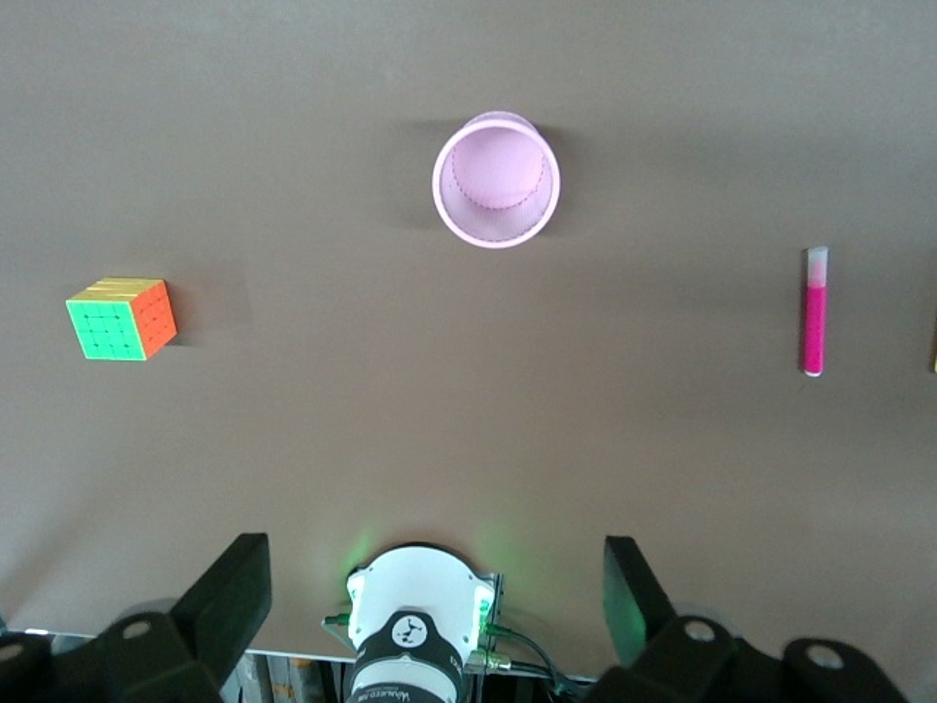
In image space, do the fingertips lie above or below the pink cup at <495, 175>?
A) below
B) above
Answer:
A
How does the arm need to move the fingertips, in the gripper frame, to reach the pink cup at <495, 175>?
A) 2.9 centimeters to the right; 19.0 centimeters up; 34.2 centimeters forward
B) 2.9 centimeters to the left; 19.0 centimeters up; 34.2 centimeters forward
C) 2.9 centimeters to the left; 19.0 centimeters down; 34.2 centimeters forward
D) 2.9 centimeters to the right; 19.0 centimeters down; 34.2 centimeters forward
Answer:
A
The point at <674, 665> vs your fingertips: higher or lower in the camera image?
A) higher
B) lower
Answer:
B
